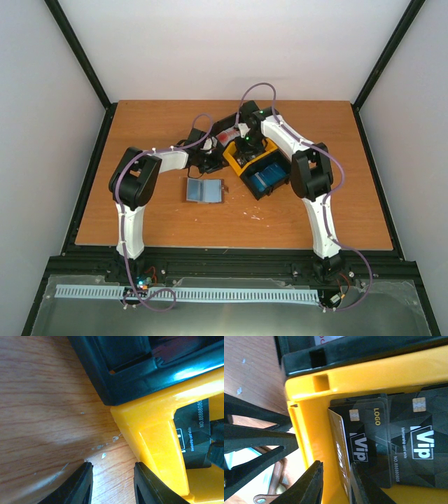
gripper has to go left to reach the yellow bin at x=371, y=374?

No

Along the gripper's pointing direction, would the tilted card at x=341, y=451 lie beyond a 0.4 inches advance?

Yes

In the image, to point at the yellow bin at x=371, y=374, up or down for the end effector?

Up

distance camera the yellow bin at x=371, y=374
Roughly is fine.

Approx. 2 inches

